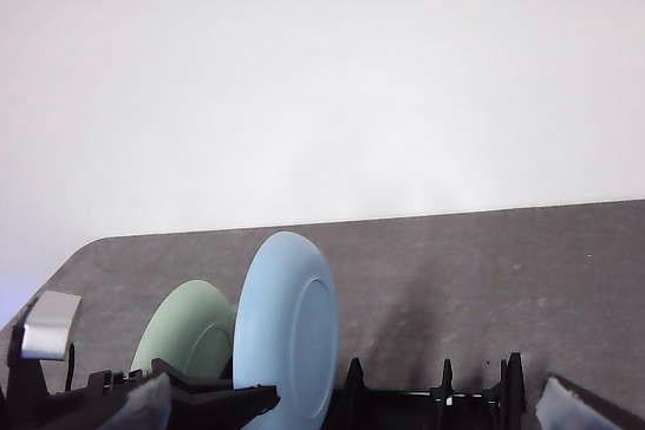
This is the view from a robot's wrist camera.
Of the two upright gridlines in a rule-of-thirds overlay, which one, right or left, is more distant from the green plate @ 189,330?

Right.

Does a rightward nudge carry the green plate @ 189,330 toward the centre or away from the centre of the image?

Toward the centre.

